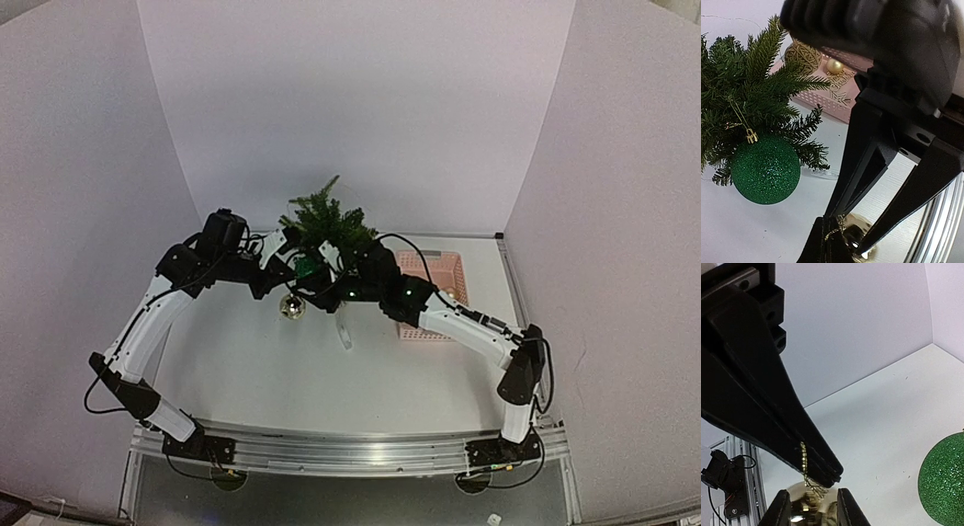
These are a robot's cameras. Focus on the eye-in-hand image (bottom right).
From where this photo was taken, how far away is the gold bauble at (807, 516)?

around 9.6 cm

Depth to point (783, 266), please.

around 40.1 cm

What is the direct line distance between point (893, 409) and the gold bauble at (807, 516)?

around 48.0 cm

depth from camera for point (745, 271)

around 7.9 cm

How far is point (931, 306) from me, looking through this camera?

around 60.2 cm

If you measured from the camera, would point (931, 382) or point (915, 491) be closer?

point (915, 491)

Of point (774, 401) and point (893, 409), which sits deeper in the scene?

point (893, 409)

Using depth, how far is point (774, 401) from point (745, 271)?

around 6.7 cm

